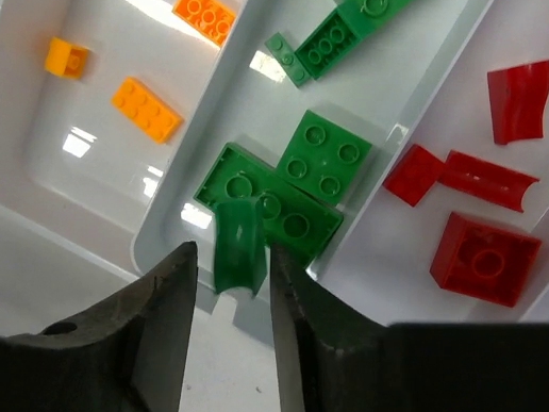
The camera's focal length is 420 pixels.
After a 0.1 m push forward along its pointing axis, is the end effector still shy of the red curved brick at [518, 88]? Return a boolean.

False

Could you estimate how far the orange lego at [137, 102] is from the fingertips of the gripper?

0.094 m

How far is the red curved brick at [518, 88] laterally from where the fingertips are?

0.116 m to the right

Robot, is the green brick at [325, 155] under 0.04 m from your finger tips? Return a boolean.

False

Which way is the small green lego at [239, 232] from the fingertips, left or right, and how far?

0.003 m to the right

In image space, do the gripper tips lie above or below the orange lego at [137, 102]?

Below

